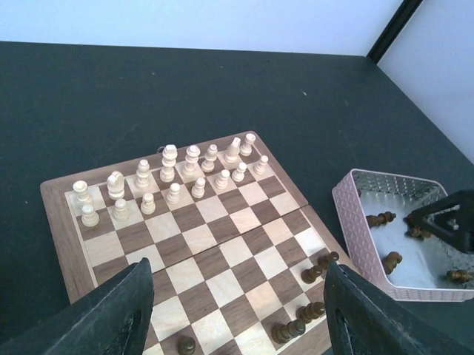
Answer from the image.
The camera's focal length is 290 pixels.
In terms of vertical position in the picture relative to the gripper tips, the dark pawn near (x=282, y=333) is further down.
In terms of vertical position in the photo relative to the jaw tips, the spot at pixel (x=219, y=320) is further down.
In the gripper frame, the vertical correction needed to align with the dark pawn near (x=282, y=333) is 17.3 centimetres down.
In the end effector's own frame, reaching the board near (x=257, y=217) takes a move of 1.9 centimetres to the right, 12.4 centimetres down and 22.8 centimetres forward.
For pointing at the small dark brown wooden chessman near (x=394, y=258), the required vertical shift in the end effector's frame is down.
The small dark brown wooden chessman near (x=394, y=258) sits 36.1 centimetres from the gripper's fingertips.
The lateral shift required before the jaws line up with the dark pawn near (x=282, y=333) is 3.9 centimetres to the right.
